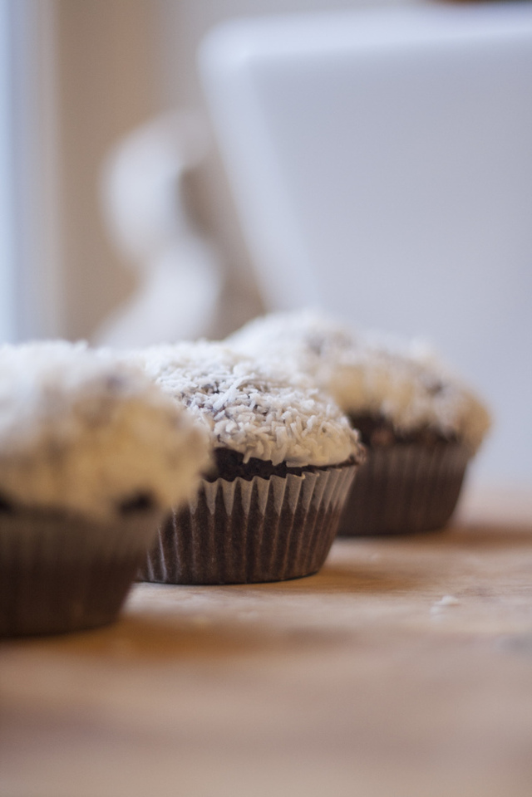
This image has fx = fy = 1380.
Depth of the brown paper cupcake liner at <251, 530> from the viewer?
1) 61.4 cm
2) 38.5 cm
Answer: 2
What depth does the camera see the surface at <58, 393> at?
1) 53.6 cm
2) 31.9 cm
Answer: 2
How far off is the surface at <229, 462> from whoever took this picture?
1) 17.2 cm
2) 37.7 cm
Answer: 2
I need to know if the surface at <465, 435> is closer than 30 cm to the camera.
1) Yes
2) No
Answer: 2
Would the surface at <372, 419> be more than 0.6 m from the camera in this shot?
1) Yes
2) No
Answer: 2
